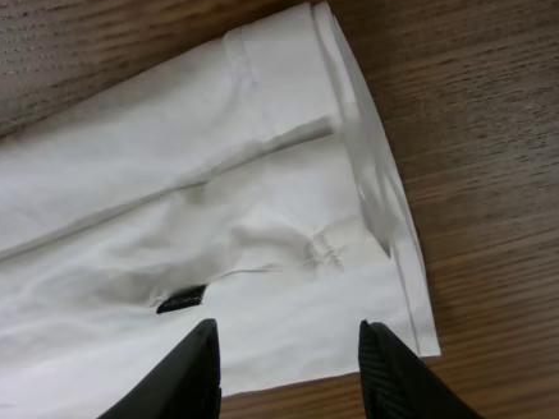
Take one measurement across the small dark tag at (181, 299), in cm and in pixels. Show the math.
Physical size ~ 2.0 cm
Edge pixels: (159, 306), (203, 293)
Apparent size = sqrt((203 - 159)**2 + (306 - 293)**2) = 46 px
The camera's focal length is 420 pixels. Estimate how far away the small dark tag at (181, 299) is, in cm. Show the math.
Distance from the camera = focal length * physical size / apparent size = 420 * 2.0 / 46 = 18.3 cm
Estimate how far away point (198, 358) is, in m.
0.07
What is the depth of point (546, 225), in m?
0.17
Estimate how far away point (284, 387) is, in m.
0.22
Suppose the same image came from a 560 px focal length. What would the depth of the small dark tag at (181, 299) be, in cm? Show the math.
Distance from the camera = focal length * physical size / apparent size = 560 * 2.0 / 46 = 24.3 cm
